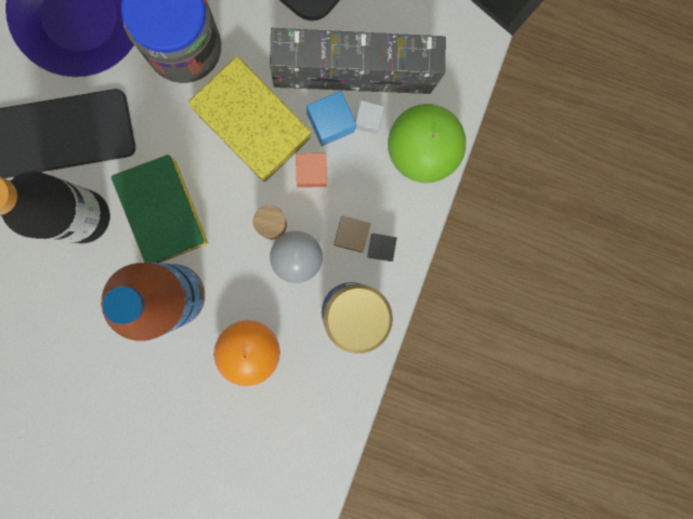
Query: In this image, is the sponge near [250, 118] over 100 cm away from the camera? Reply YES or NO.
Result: NO
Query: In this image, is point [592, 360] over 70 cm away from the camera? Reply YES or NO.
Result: YES
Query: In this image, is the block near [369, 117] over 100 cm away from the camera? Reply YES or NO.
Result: NO
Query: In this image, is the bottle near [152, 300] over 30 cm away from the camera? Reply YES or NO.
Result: YES
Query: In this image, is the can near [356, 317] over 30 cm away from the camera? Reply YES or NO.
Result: YES
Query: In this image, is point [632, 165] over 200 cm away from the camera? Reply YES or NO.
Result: NO
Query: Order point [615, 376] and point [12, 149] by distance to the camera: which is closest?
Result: Between point [615, 376] and point [12, 149], the lens is nearest to point [12, 149].
